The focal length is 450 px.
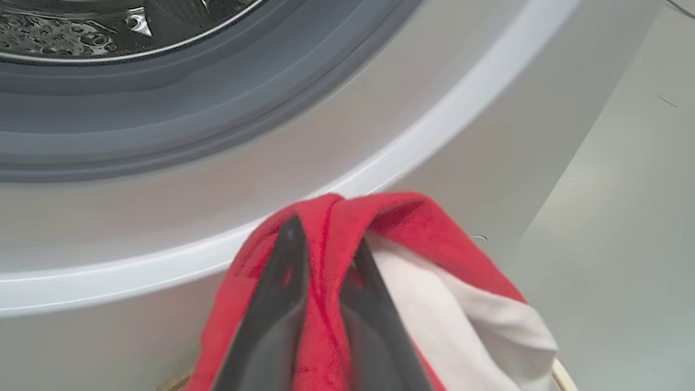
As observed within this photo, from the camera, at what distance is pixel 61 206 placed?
0.639ft

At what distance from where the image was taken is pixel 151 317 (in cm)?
25.4

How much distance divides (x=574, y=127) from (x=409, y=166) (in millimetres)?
127

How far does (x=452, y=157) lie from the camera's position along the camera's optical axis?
255 millimetres

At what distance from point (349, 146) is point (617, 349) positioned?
1.730 ft

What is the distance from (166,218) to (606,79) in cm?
26.1

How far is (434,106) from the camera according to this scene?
239 millimetres

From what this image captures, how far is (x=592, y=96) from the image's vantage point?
280 mm

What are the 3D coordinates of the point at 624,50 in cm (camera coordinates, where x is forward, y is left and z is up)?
(25.3, -15.2, 8.0)

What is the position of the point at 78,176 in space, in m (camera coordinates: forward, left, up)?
(0.193, 0.121, 0.008)

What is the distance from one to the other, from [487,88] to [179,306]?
0.683 ft

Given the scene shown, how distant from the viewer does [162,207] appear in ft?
0.725

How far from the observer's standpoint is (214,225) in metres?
0.243

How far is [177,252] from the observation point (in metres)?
0.241

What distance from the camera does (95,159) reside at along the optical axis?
0.192 m

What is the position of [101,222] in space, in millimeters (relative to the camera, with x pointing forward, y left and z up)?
(209, 119, -13)
